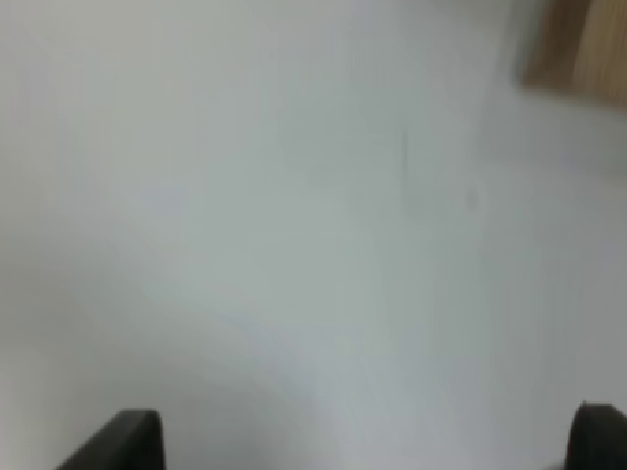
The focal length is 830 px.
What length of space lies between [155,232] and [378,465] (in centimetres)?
14.7

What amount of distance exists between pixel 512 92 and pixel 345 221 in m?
0.090

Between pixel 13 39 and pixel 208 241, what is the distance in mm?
117

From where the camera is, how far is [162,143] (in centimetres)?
36.2

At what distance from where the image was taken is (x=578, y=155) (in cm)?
36.2

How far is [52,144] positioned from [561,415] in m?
0.257

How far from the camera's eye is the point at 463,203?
36.5 centimetres

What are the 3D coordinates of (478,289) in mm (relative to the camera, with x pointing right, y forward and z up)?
(74, 371, -25)

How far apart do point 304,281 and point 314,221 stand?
1.08 inches

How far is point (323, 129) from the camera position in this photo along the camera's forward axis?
0.361 meters

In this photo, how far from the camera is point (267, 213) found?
36.7 cm

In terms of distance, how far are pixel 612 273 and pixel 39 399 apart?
0.263 meters

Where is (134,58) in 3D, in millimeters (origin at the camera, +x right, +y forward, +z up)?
(-75, 357, 74)

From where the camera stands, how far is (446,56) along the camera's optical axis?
35.6 centimetres

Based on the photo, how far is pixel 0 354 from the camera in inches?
14.83

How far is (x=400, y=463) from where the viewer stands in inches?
15.07

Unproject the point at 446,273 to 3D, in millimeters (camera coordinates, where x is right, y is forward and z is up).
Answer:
(60, 370, -17)

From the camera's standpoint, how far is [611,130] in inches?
14.17
